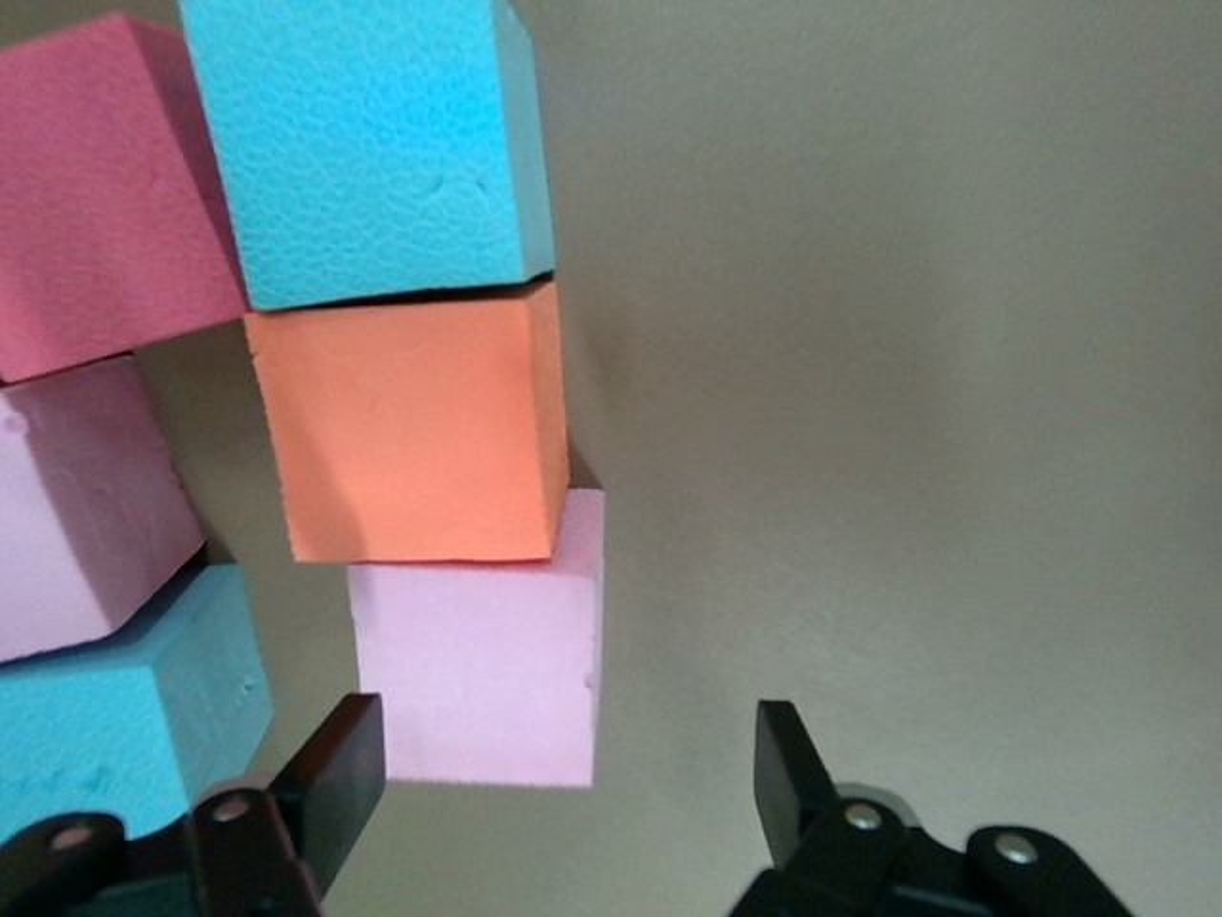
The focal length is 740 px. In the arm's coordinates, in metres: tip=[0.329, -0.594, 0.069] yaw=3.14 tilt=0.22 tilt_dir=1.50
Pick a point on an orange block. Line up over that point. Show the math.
Orange block: at (417, 415)
Going straight down, the gripper lands at: (576, 693)
Offset right in the image ≈ -0.033 m
Offset up in the image ≈ 0.072 m
Image right, in the arm's axes = (cos(yaw), sin(yaw)) = (cos(3.14), sin(3.14)) = (-1.000, 0.002)
Image up, in the arm's axes = (-sin(yaw), cos(yaw)) = (-0.002, -1.000)
Move = offset right × image right + offset up × image up = -0.033 × (-1.000, 0.002) + 0.072 × (-0.002, -1.000) = (0.033, -0.072) m
Target = tip + move = (0.329, -0.594) + (0.033, -0.072) = (0.362, -0.666) m
Length of the move = √(0.033² + (-0.072)²) = 0.079 m
Already lined up (within 0.02 m)? 0.079 ≥ 0.02, so no
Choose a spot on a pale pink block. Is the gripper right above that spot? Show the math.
Pale pink block: at (100, 526)
Going straight down, the gripper lands at: (576, 693)
Offset right in the image ≈ -0.121 m
Offset up in the image ≈ 0.041 m
Image right, in the arm's axes = (cos(yaw), sin(yaw)) = (cos(3.14), sin(3.14)) = (-1.000, 0.002)
Image up, in the arm's axes = (-sin(yaw), cos(yaw)) = (-0.002, -1.000)
Move = offset right × image right + offset up × image up = -0.121 × (-1.000, 0.002) + 0.041 × (-0.002, -1.000) = (0.121, -0.041) m
Target = tip + move = (0.329, -0.594) + (0.121, -0.041) = (0.450, -0.635) m
Length of the move = √(0.121² + (-0.041)²) = 0.128 m
Lined up (within 0.02 m)? 0.128 ≥ 0.02, so no
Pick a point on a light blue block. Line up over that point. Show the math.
Light blue block: at (375, 123)
Going straight down, the gripper lands at: (576, 693)
Offset right in the image ≈ -0.035 m
Offset up in the image ≈ 0.131 m
Image right, in the arm's axes = (cos(yaw), sin(yaw)) = (cos(3.14), sin(3.14)) = (-1.000, 0.002)
Image up, in the arm's axes = (-sin(yaw), cos(yaw)) = (-0.002, -1.000)
Move = offset right × image right + offset up × image up = -0.035 × (-1.000, 0.002) + 0.131 × (-0.002, -1.000) = (0.035, -0.131) m
Target = tip + move = (0.329, -0.594) + (0.035, -0.131) = (0.364, -0.725) m
Length of the move = √(0.035² + (-0.131)²) = 0.136 m
Already lined up (within 0.02 m)? 0.136 ≥ 0.02, so no
